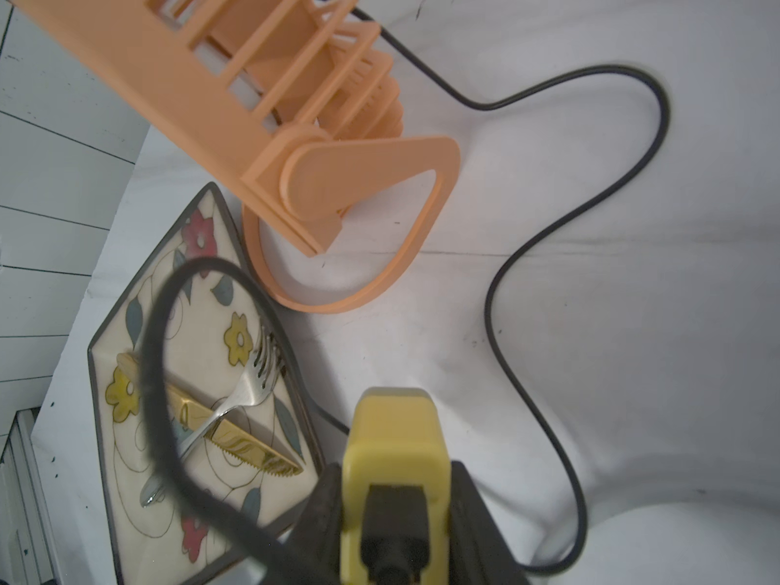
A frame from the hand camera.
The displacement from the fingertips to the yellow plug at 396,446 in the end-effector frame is 1 mm left, 26 mm up and 11 mm back.
